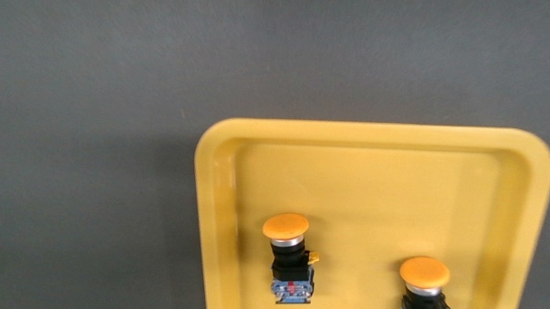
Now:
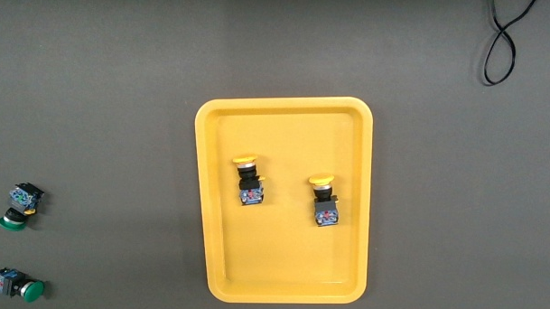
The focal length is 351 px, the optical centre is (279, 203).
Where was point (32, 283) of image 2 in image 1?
out of view
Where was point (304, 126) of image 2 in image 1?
[401, 172]
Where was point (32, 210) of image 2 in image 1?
out of view
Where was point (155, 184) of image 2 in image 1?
[134, 245]
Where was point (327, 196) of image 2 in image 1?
[432, 306]
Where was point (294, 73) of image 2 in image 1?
[393, 69]
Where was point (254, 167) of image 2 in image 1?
[301, 244]
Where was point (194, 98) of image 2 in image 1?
[197, 109]
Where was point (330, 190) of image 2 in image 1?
[438, 296]
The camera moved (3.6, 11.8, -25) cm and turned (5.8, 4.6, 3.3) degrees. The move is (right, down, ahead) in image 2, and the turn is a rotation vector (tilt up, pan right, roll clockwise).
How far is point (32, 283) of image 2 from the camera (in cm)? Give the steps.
Same point in image 1: out of view, so can't triangulate
Estimated depth ≈ 62.6 cm
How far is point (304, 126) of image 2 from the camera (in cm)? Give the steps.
Same point in image 1: (401, 172)
Lens distortion: small
With the camera's turn undone = (401, 172) rotated by (-5.8, -4.6, -3.3) degrees = (369, 202)
Shift in y = 202 − 126 = 76 px
Pixels from centre = 202 − 203 = -1 px
Depth = (focal length × move down − pixels from centre × move ahead) / shift = (351 × 11.8 − (-1) × (-25)) / 76 = (4141.8 − 25) / 76 = 4116.8 / 76 = 54.2 cm
